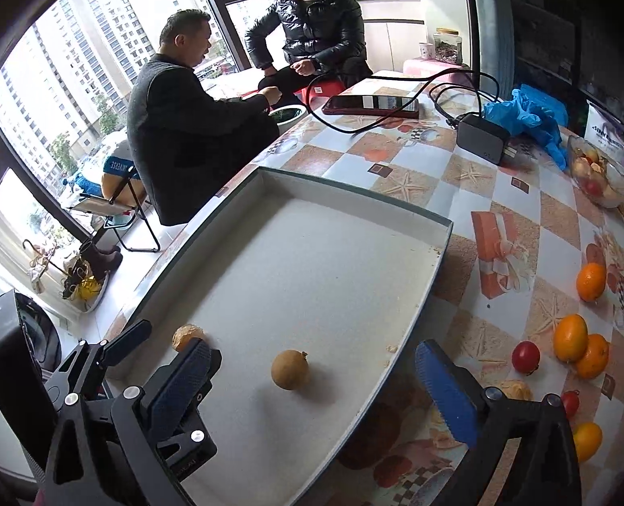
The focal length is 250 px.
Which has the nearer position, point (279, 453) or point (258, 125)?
point (279, 453)

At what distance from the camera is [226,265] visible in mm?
234

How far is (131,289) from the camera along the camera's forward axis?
1.091m

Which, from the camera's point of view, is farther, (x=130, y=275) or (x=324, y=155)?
(x=130, y=275)

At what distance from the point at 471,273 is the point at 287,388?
0.546 feet

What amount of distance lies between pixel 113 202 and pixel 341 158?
1.127m

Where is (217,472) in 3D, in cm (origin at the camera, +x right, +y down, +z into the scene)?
(-7.3, 16.6, 12.3)

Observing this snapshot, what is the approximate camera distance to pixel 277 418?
0.145 meters

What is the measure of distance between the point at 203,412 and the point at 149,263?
128.1cm

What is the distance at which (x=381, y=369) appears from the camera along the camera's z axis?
0.497 feet

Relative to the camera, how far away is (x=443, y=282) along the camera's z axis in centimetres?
17.6

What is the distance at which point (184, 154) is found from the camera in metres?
0.695

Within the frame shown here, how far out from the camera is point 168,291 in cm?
21.4

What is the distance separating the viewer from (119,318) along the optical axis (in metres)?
0.232

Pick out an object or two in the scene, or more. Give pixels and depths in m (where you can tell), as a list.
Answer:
- round brown fruit (290, 369): 0.144 m
- fruit bowl (595, 177)
- black charger (482, 138): 0.226 m
- phone (371, 104): 0.355 m
- wrinkled tan husked fruit (186, 335)
- shallow white tray (442, 243)

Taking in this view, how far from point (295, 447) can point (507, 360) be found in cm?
16.5

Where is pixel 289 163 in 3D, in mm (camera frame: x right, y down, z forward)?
(-29, -118, 311)

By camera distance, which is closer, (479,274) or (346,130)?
(479,274)
